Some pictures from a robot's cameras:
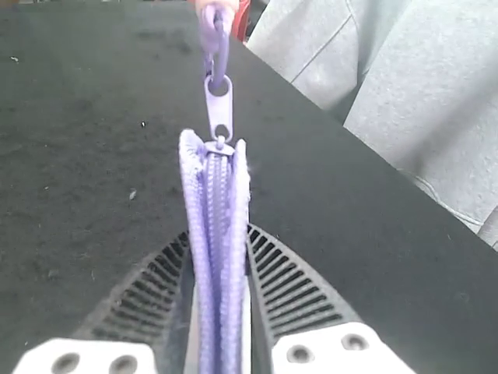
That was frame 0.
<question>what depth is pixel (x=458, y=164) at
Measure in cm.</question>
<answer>58.7 centimeters</answer>
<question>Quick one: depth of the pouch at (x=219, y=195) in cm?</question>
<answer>13.7 centimeters</answer>
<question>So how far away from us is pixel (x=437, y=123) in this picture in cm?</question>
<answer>57.7 centimeters</answer>
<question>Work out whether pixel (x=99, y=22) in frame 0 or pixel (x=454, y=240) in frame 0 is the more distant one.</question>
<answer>pixel (x=99, y=22) in frame 0</answer>
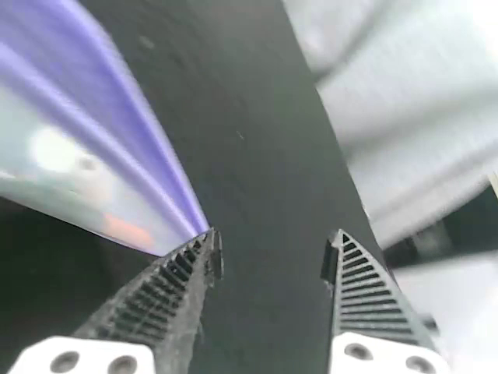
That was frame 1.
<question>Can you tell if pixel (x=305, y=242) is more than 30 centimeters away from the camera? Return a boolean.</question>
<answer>true</answer>
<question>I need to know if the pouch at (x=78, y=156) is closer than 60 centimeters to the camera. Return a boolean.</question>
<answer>true</answer>
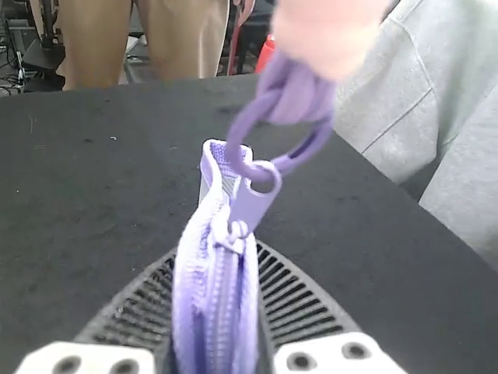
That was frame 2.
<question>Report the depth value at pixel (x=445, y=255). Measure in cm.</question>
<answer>42.6 centimeters</answer>
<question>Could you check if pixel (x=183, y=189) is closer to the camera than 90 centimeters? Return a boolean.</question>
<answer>true</answer>
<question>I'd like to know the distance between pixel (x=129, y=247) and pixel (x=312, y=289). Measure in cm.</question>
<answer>29.2 centimeters</answer>
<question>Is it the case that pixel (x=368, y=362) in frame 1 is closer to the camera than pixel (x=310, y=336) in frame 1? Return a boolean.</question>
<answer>true</answer>
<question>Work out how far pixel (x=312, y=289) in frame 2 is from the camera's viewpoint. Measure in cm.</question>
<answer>10.0 centimeters</answer>
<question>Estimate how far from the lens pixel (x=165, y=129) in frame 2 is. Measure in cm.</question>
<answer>51.0 centimeters</answer>
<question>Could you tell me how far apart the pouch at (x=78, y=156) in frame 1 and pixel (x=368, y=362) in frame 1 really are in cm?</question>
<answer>27.8 centimeters</answer>
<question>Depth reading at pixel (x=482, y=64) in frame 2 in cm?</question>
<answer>51.7 centimeters</answer>
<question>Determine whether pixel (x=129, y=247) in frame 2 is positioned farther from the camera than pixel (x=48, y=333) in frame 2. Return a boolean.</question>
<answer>true</answer>
